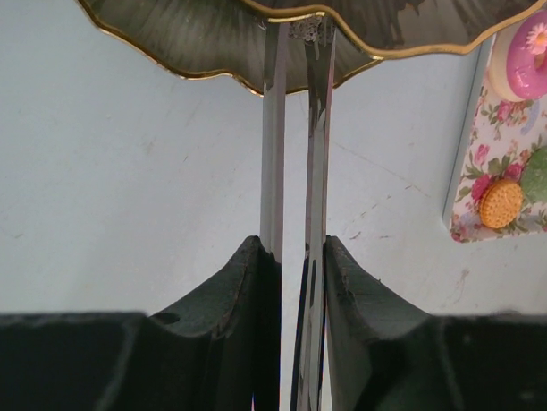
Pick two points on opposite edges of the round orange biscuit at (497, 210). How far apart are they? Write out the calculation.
Real size ≈ 4.7 cm
Edge pixels: (489, 226), (512, 181)
Size in the image = √((512 − 489)² + (226 − 181)²) = 51 px
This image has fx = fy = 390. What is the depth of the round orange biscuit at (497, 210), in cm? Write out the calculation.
Distance from the camera = focal length × real size ÷ size in the image = 390 × 4.7 ÷ 51 = 35.9 cm
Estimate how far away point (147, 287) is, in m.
0.269
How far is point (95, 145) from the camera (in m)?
0.225
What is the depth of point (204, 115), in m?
0.243
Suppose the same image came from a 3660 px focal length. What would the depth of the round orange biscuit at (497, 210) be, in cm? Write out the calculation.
Distance from the camera = focal length × real size ÷ size in the image = 3660 × 4.7 ÷ 51 = 337.3 cm
